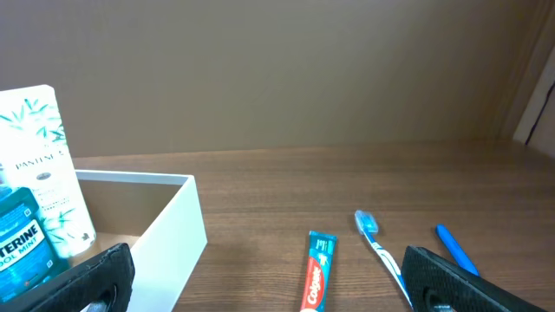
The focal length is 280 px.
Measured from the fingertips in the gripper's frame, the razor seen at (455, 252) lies 208 millimeters to the right, 165 millimeters down and 176 millimeters forward.
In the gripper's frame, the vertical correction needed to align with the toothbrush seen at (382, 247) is 177 millimeters down.
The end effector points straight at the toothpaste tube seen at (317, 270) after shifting 45 millimeters to the right and 164 millimeters down.
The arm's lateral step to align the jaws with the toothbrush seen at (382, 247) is 132 millimeters to the right.
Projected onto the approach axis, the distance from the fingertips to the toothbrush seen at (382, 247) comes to 197 millimeters.
